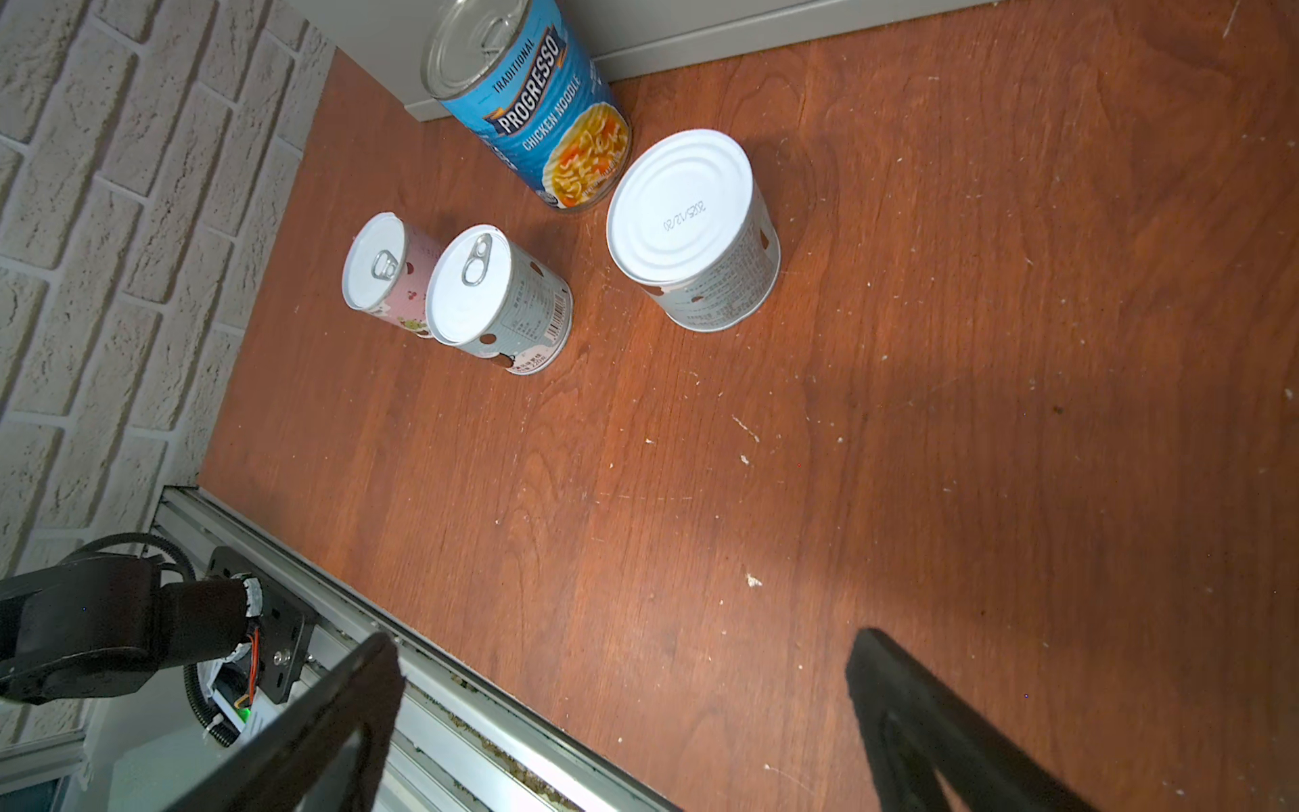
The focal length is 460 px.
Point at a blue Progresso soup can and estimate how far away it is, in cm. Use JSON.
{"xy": [511, 74], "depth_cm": 24.2}
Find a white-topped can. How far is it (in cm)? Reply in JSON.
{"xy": [394, 255], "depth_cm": 33.8}
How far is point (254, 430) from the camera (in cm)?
52.2
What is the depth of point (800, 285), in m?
0.24
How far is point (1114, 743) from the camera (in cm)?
15.5
